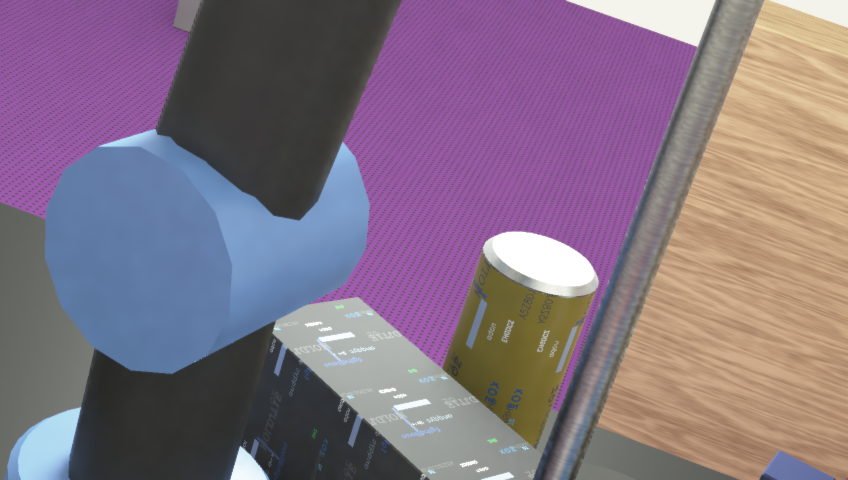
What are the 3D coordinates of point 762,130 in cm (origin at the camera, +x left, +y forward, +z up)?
(-51.1, 248.5, 16.5)

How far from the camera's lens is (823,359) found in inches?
102.30

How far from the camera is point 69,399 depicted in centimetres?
86.9

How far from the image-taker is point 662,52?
16.506 feet

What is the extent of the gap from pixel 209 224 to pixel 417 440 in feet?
0.642

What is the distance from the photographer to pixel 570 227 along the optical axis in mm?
3625

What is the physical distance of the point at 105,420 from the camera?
72.2 cm

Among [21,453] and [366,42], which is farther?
[21,453]

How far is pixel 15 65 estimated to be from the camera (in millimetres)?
3542

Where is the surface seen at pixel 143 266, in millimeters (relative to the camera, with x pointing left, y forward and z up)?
(114, 668, -11)

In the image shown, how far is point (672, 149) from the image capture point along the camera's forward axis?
593mm

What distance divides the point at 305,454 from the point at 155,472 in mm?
122

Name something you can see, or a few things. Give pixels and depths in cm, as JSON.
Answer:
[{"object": "can", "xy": [521, 327], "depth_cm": 88.1}]

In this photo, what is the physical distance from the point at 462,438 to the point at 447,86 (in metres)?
3.437

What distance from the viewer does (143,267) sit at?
0.668 metres

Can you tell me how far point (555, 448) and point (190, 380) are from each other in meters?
0.163

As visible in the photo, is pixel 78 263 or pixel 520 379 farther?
pixel 520 379
